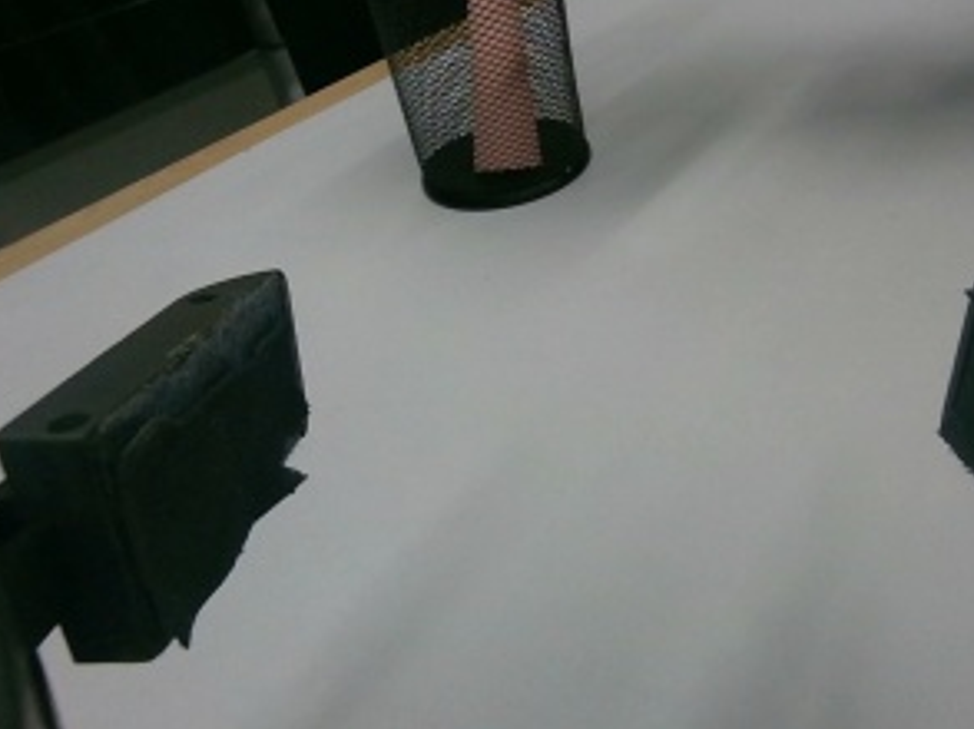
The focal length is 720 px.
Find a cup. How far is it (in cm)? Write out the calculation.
Location: (442, 87)
Endpoints: (394, 81), (571, 60)
Apparent size = √((571 - 394)² + (81 - 60)²) = 178 px
Real size ≈ 7.6 cm
Depth = focal length × real size / apparent size = 720 × 7.6 / 178 = 30.7 cm
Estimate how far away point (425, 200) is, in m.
0.346
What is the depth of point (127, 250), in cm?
35.6
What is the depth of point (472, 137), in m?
0.310
